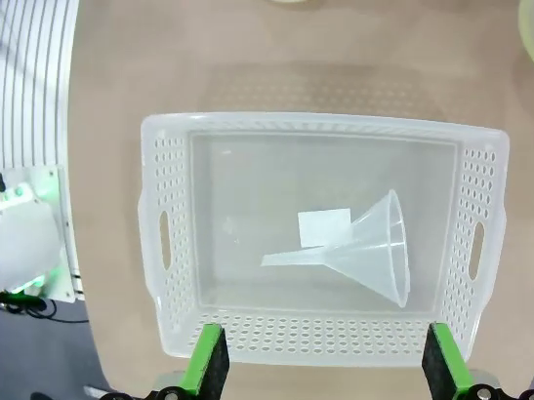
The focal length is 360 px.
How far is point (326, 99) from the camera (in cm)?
30.8
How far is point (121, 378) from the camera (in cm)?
40.1
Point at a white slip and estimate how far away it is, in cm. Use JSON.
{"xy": [322, 227], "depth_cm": 34.3}
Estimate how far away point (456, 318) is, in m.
0.327
